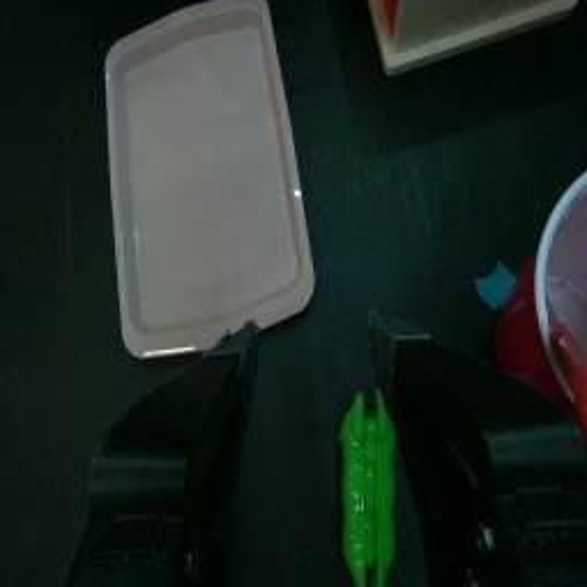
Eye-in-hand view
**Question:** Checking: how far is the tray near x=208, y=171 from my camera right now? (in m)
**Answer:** 0.314

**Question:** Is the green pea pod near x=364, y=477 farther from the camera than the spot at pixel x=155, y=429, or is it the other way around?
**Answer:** green pea pod near x=364, y=477

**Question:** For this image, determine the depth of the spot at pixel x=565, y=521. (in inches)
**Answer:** 2.7

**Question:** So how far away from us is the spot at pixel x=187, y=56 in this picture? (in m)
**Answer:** 0.343

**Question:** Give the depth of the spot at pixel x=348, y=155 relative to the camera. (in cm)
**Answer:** 30.0

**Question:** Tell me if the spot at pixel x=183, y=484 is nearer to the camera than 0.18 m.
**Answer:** Yep.

